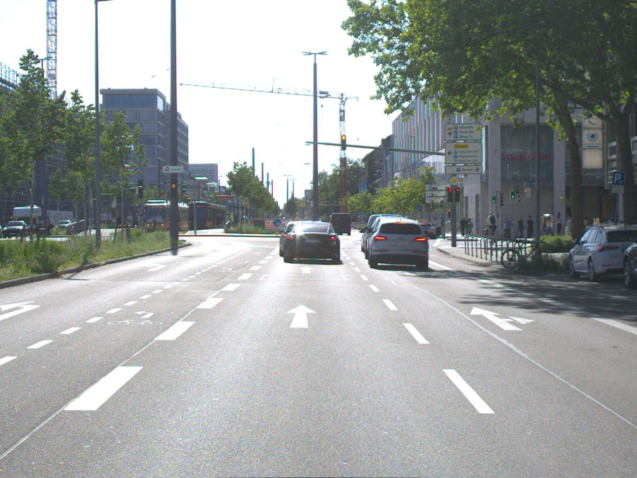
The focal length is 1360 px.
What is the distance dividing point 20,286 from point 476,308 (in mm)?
9436

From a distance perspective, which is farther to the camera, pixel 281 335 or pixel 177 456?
pixel 281 335

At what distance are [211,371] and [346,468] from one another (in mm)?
4970

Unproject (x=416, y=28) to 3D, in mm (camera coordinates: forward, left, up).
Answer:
(52369, -3765, 8045)

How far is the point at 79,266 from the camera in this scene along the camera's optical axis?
3468 centimetres

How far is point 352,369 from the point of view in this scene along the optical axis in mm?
13286

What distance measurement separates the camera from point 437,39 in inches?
1765

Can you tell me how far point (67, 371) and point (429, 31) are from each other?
33754 mm

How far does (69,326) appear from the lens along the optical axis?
17548mm

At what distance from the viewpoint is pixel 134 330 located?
17222mm

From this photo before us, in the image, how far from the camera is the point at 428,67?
1974 inches

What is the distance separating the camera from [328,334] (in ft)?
56.6

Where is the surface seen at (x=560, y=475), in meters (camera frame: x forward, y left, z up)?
(8.03, -1.42, -1.38)

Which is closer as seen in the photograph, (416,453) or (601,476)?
(601,476)

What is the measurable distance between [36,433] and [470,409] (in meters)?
3.45

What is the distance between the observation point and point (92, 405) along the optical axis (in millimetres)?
10616

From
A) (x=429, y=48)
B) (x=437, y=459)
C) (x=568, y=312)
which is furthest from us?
(x=429, y=48)

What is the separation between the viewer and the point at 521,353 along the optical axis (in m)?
15.1

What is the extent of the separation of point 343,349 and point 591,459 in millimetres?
6838

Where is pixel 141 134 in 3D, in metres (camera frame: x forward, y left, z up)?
(59.46, 7.71, 4.55)

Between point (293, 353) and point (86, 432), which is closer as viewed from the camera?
point (86, 432)

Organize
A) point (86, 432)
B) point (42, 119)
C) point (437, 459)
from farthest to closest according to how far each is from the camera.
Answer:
point (42, 119) > point (86, 432) > point (437, 459)

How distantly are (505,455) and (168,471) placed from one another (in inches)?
86.7
